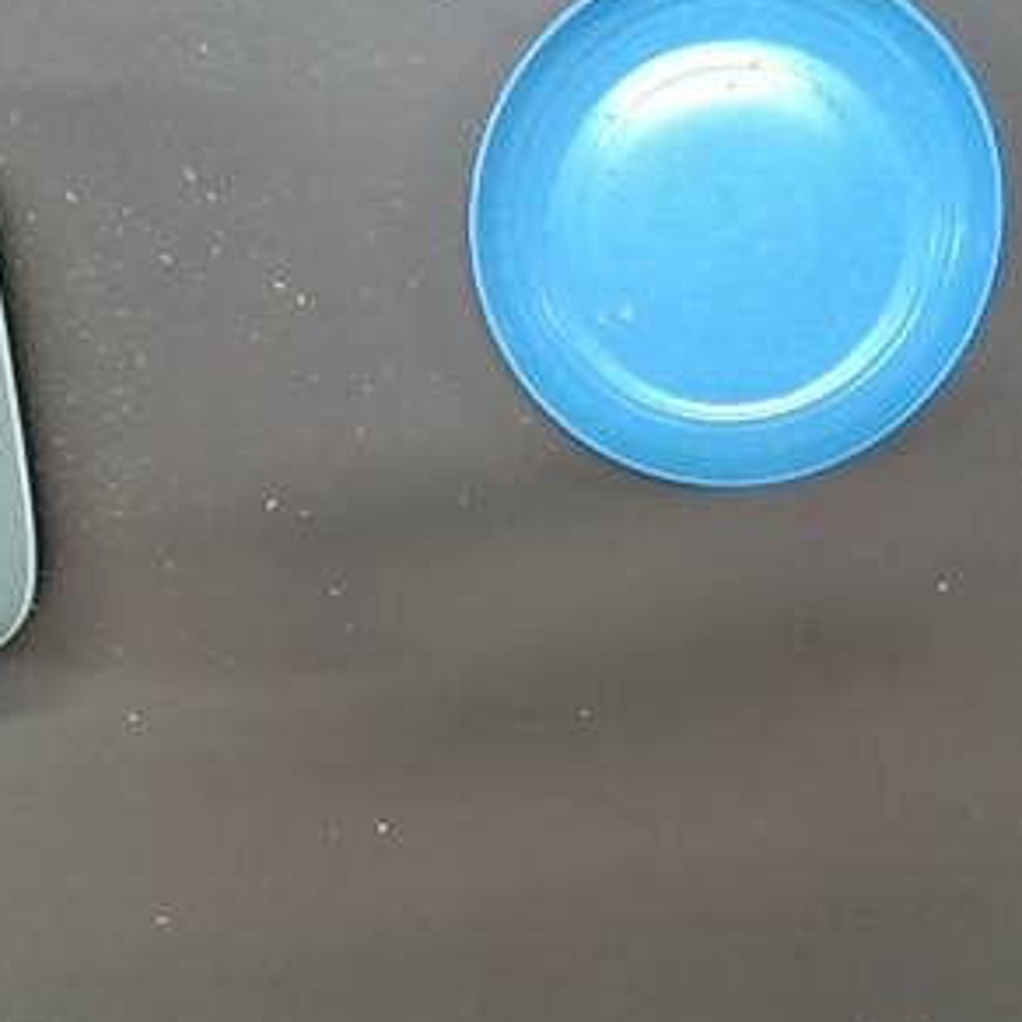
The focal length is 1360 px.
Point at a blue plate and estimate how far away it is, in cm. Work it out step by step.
Location: (740, 162)
Edge pixels: (470, 215), (1002, 215)
Size in pixels = 1002 − 470 = 532 px
True size ≈ 19.9 cm
Distance from the camera = focal length × true size ÷ size in pixels = 1360 × 19.9 ÷ 532 = 50.9 cm
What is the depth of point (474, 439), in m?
0.557
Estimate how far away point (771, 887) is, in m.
0.612
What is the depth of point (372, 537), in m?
0.570
